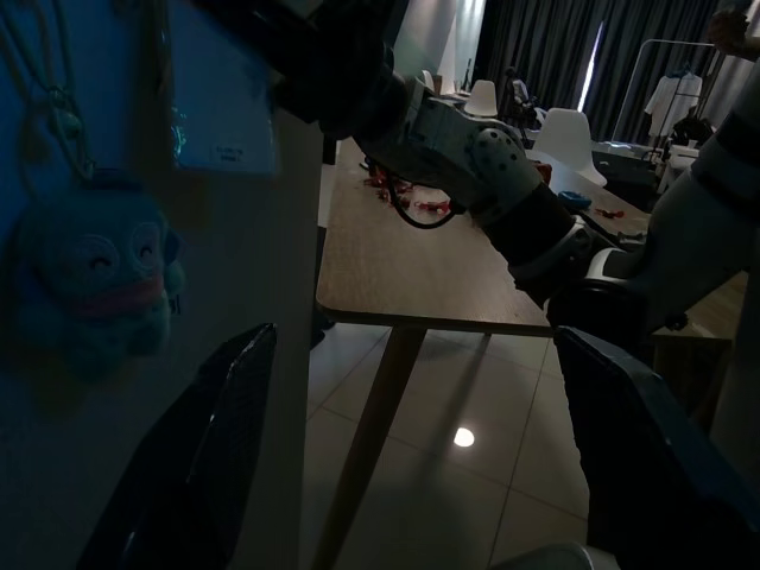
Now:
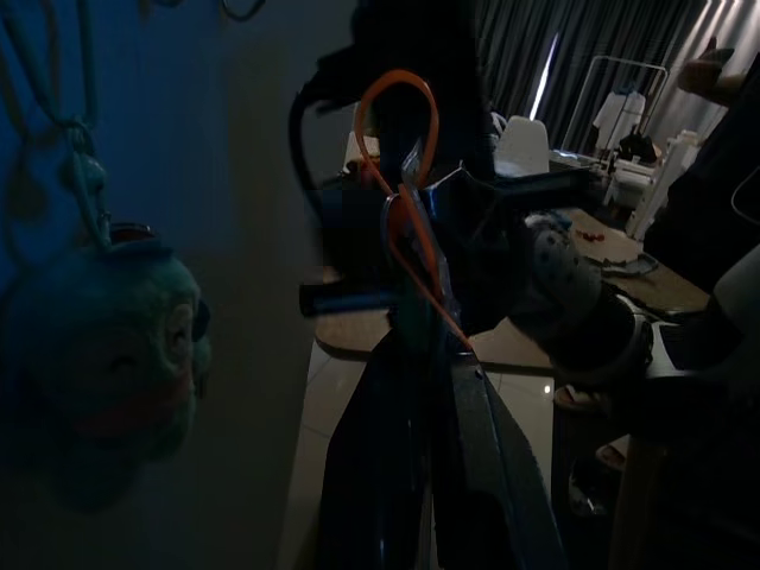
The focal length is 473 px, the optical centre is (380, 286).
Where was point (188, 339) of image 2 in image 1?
[156, 255]
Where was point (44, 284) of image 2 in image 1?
[44, 204]
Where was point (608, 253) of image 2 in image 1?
[624, 228]
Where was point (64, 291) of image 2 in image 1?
[56, 208]
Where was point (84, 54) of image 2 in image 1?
[65, 44]
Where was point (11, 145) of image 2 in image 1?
[18, 109]
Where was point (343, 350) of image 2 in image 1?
[342, 314]
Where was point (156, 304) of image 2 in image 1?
[124, 222]
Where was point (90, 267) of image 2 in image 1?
[75, 193]
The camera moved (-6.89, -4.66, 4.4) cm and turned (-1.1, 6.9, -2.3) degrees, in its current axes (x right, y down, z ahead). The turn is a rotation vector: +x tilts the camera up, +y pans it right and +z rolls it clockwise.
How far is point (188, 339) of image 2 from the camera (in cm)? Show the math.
In image 1: (156, 255)
Lens distortion: small
Without the rotation = (156, 255) rotated by (1.1, -6.9, 2.3) degrees = (83, 233)
Parallax in y = 233 - 339 = -106 px
Pixels from centre = 233 - 286 = -53 px
Depth = (focal length * move down - pixels from centre * move ahead) / parallax = (473 * (-4.66) - (-53) * 4.4) / (-106) = (-2204.18 - (-233.2)) / (-106) = -1970.98 / (-106) = 18.6 cm
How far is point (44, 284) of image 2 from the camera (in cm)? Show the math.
In image 1: (44, 204)
Lens distortion: small
Without the rotation = (44, 204) rotated by (1.1, -6.9, 2.3) degrees = (-48, 170)
Parallax in y = 170 - 284 = -114 px
Pixels from centre = 170 - 286 = -116 px
Depth = (focal length * move down - pixels from centre * move ahead) / parallax = (473 * (-4.66) - (-116) * 4.4) / (-114) = (-2204.18 - (-510.4)) / (-114) = -1693.78 / (-114) = 14.9 cm
